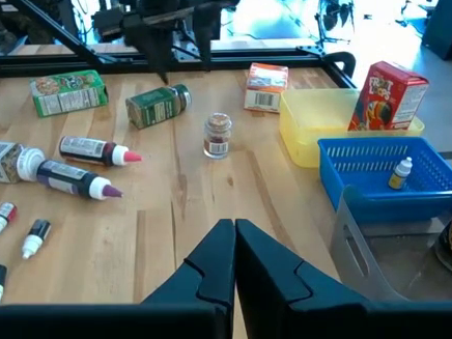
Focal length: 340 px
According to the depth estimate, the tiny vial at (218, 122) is 483 millimeters from the camera.
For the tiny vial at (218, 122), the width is 38 millimeters.
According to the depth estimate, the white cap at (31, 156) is 441 millimeters from the camera.
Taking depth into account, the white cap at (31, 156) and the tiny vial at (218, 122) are 255 millimeters apart.
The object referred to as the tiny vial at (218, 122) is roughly 66 millimeters long.
